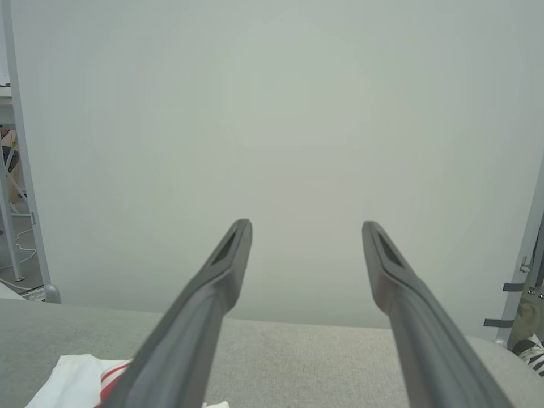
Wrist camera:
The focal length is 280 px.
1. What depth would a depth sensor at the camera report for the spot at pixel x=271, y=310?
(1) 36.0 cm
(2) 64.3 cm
2
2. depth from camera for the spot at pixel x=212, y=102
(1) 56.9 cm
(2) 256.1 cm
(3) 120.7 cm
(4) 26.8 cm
1
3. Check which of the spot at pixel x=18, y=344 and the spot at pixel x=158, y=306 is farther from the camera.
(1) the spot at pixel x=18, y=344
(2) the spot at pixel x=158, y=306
2
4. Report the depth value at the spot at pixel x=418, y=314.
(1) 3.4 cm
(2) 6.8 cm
2
